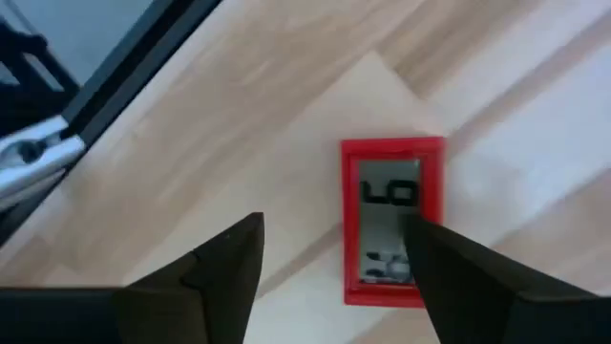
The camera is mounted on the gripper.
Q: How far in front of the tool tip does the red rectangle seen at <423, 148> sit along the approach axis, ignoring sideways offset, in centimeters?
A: Roughly 1.1 cm.
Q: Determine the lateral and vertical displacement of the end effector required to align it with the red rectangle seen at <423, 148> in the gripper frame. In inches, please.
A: You'd move 1.2 in right and 1.0 in up.
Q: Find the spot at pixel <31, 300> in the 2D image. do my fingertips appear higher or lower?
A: The fingertips are higher in the 2D image.
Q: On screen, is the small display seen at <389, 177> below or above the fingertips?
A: The small display seen at <389, 177> appears above the fingertips in the picture.
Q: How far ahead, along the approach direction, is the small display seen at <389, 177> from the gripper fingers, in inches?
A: About 0.4 in.
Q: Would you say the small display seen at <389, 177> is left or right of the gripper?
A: right
